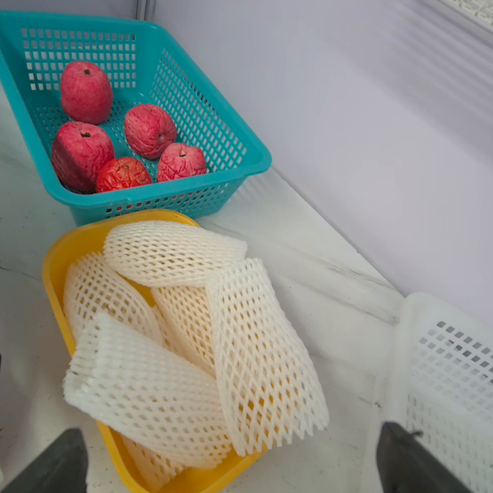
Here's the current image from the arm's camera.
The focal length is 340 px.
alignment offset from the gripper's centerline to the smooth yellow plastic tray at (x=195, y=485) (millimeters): 25 to the left, 163 down
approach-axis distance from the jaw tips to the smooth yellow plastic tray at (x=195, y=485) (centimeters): 8.5
